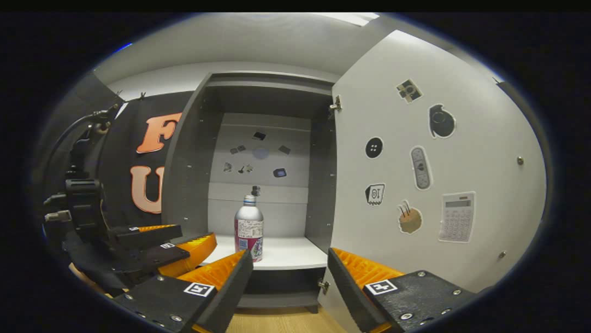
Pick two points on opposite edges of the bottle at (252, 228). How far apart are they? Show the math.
Actual size ≈ 6.7 cm
Endpoints: (234, 228), (263, 228)
Size in pixels = 263 - 234 = 29 px
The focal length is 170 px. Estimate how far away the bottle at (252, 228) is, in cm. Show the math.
Distance from the camera = focal length × actual size / size in pixels = 170 × 6.7 / 29 = 39.3 cm
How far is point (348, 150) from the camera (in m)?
0.341
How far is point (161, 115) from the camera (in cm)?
77.0
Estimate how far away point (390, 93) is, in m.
0.196
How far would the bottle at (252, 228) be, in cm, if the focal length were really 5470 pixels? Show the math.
Distance from the camera = focal length × actual size / size in pixels = 5470 × 6.7 / 29 = 1263.8 cm
